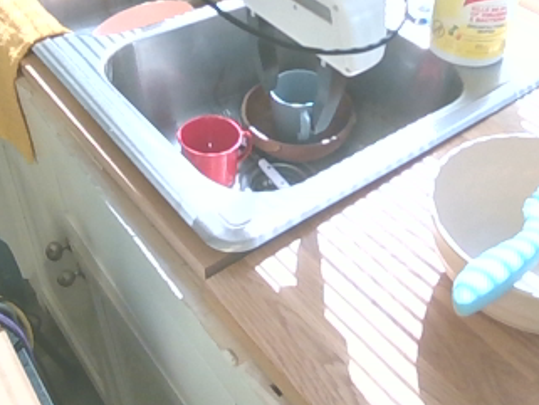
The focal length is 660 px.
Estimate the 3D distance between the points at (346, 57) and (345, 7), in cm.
4.4
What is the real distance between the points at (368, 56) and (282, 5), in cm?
9.7
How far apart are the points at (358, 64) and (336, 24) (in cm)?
3.8
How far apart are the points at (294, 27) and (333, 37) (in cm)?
5.5
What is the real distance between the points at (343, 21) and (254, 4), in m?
0.141
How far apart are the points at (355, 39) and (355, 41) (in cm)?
0.1
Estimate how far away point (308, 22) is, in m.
0.561
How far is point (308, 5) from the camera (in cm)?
55.7
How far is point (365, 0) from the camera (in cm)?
51.3
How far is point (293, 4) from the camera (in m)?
0.571
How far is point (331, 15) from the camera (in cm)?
52.9
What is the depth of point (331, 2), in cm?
51.0
